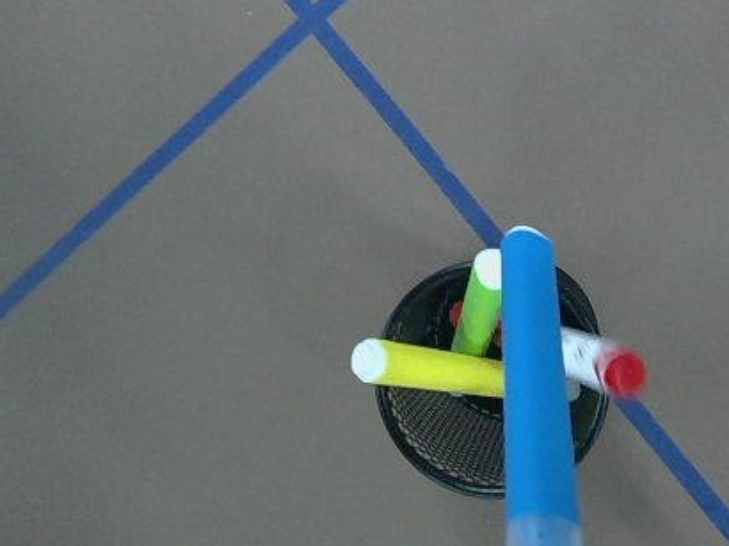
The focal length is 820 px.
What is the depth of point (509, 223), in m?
0.406
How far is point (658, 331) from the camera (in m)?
0.396
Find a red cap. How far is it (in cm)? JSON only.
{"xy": [626, 374], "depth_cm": 27.6}
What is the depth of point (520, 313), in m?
0.194
